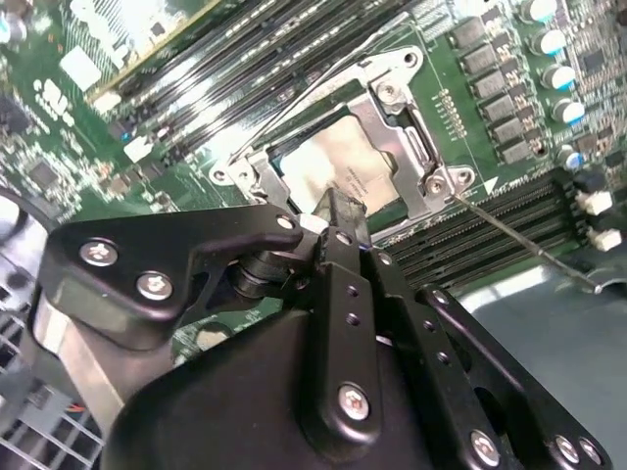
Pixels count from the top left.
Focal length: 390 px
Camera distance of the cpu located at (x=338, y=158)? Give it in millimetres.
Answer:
roughly 164 mm
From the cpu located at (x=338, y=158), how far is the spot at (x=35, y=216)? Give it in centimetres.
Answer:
roughly 15.3 cm
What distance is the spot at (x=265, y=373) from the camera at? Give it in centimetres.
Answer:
roughly 7.1 cm
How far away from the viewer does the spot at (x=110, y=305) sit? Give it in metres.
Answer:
roughly 0.066 m
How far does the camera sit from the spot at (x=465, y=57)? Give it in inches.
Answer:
roughly 5.7 in
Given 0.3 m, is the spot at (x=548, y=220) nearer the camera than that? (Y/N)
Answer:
Y
